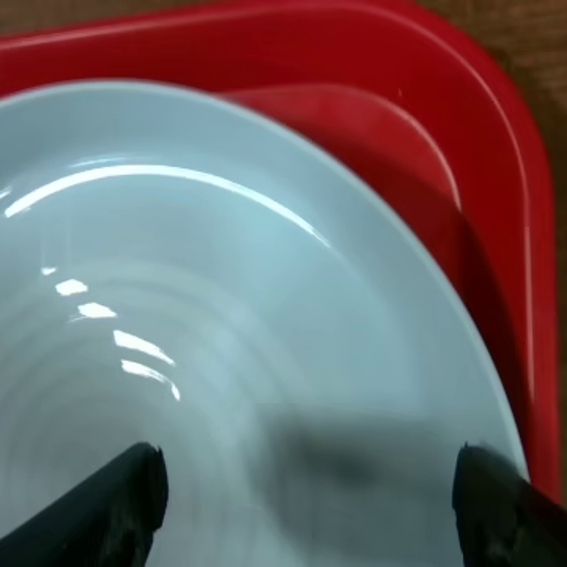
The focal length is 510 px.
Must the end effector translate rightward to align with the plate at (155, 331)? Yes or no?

no

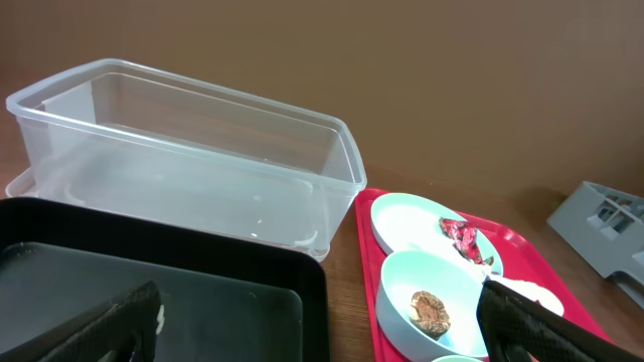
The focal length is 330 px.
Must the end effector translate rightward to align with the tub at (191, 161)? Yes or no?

no

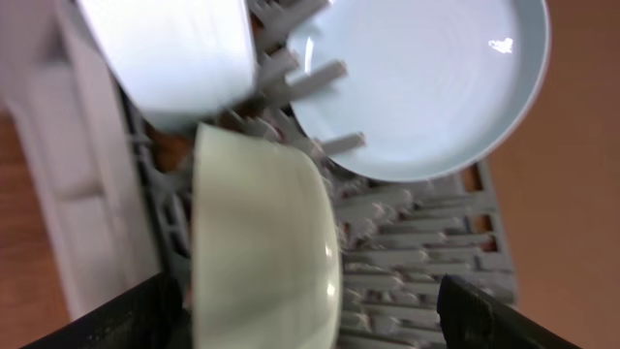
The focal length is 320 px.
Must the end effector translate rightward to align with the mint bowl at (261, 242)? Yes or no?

no

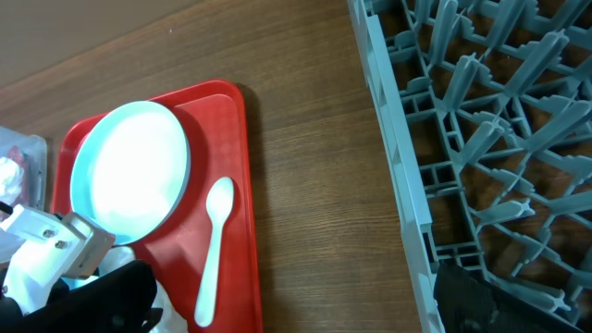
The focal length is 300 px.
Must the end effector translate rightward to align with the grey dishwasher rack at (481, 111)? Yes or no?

yes

